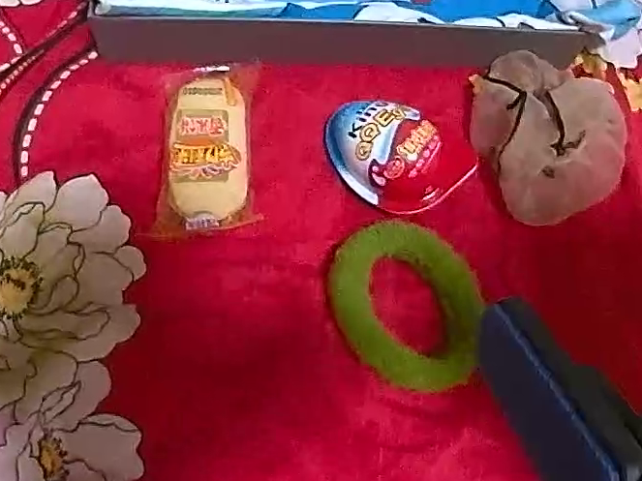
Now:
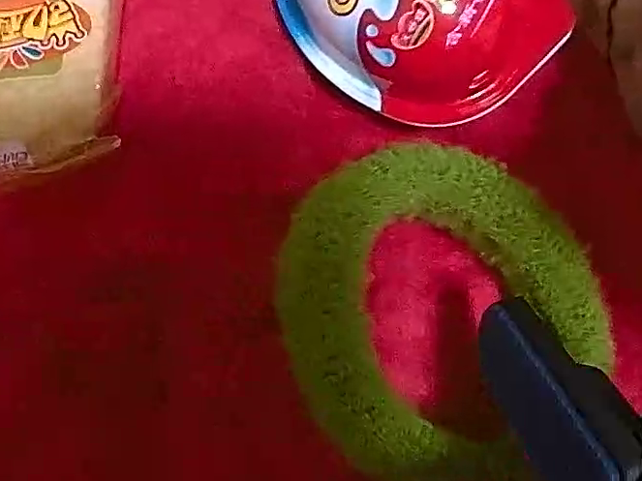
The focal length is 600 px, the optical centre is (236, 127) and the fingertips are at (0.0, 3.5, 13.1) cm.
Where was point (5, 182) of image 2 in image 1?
[197, 233]
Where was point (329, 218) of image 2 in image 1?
[353, 255]
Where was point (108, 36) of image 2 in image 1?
[247, 163]
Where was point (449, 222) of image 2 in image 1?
[408, 258]
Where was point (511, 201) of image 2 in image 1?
[439, 250]
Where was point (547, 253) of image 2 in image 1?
[455, 275]
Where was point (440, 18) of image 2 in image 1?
[407, 164]
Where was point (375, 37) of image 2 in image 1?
[376, 171]
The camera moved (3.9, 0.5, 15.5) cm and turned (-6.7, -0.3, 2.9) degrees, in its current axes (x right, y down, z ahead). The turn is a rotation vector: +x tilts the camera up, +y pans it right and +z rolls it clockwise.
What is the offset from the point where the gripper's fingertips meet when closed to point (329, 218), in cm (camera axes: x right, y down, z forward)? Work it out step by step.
Same point in image 1: (353, 255)
Lens distortion: too large to triangulate
Estimated depth ≈ 12.4 cm
Right of the camera = (x - centre x) · depth / focal length = (329 - 236) · 12.4 / 600 = 1.9 cm
Down from the camera = (y - centre y) · depth / focal length = (218 - 127) · 12.4 / 600 = 1.9 cm
From the fingertips = (right, down, depth) - fingertips = (1.9, 1.9, 12.4) - (0.0, 3.5, 13.1) = (1.9, -1.6, -0.7) cm
Between the fingers? maybe
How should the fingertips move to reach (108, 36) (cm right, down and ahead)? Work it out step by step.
Same point in image 1: (247, 163)
Lens distortion: small
Without the rotation = (247, 163) rotated by (6.7, 0.3, -2.9) degrees = (250, 92)
Disparity in x = 250 - 108 = 142 px
Pixels from centre = 250 - 236 = 14 px
Depth = (focal length · move right - pixels from centre · move ahead) / disparity = (600 · 3.9 - 14 · 15.5) / 142 = (2340 - 217) / 142 = 2123 / 142 = 15.0 cm
Right of the camera = (x - centre x) · depth / focal length = (108 - 236) · 15.0 / 600 = -3.2 cm
Down from the camera = (y - centre y) · depth / focal length = (36 - 127) · 15.0 / 600 = -2.3 cm
From the fingertips = (right, down, depth) - fingertips = (-3.2, -2.3, 15.0) - (0.0, 3.5, 13.1) = (-3.2, -5.8, 1.9) cm
Between the fingers? no
